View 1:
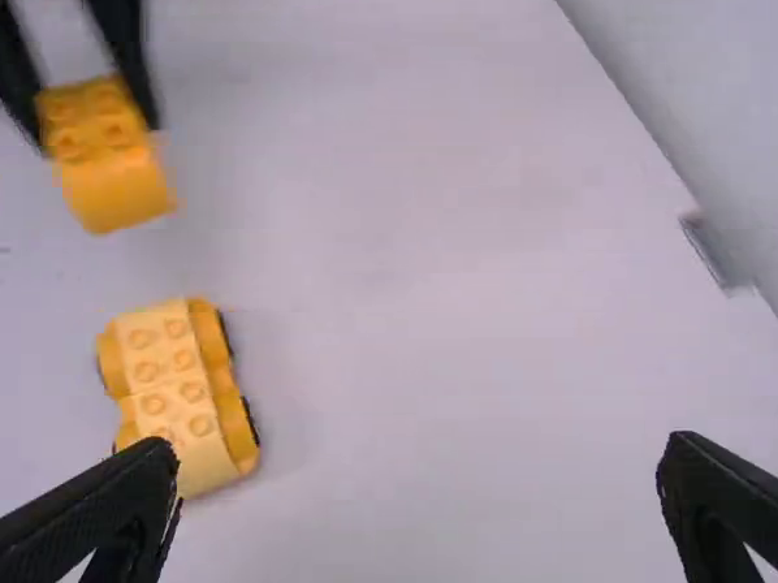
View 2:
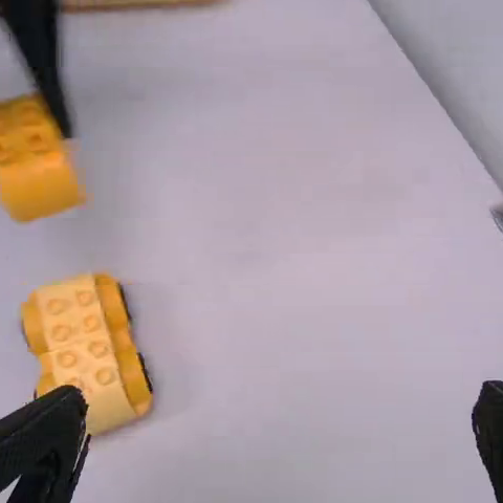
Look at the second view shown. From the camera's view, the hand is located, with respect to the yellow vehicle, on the right.
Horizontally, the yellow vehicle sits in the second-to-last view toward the left.
